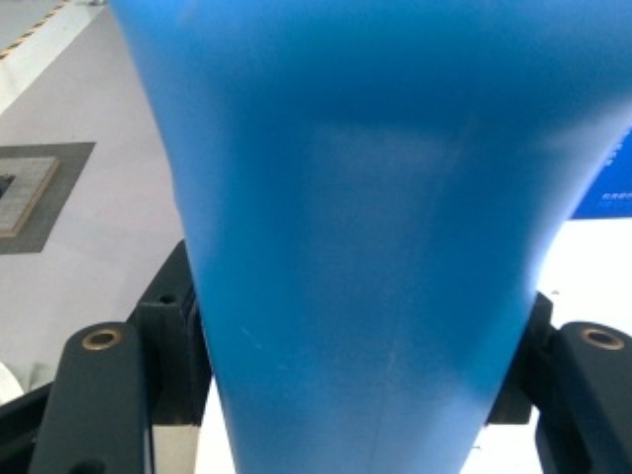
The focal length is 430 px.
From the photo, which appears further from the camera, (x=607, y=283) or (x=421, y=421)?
(x=607, y=283)

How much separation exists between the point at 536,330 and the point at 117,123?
1425mm

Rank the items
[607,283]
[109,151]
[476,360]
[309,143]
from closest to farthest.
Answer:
[309,143] < [476,360] < [607,283] < [109,151]

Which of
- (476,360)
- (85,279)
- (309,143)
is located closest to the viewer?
(309,143)

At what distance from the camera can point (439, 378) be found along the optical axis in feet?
0.21

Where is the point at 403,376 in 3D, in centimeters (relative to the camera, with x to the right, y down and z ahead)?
(1.2, 2.0, 6.2)

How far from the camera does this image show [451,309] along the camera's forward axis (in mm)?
55

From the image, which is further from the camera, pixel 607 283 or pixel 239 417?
pixel 607 283

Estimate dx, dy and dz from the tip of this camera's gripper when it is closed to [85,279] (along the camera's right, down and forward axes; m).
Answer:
(-0.472, 0.081, 0.734)

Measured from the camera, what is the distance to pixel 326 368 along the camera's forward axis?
0.198ft

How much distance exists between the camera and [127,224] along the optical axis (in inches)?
38.02

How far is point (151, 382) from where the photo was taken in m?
0.07

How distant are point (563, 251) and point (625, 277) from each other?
44 millimetres

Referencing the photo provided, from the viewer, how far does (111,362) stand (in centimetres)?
6.1

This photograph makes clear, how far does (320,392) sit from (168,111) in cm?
4.4

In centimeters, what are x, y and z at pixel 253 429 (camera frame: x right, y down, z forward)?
(-1.1, 3.4, 7.4)

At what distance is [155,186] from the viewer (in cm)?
106.9

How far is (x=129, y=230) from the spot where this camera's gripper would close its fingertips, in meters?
0.95

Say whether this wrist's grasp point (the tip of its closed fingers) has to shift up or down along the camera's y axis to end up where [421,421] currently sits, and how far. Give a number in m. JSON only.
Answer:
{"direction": "down", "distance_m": 0.023}

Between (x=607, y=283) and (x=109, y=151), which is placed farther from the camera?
(x=109, y=151)

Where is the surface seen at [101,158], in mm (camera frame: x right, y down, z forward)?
(-593, -216, 1146)

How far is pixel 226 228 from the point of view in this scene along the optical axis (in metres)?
0.05

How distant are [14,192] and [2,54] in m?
0.67

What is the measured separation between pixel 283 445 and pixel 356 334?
0.03 metres

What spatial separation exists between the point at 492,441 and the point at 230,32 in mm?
280

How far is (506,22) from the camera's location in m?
0.04

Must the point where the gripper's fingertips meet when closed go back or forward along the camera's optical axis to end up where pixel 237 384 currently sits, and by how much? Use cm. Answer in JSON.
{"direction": "back", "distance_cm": 4.4}
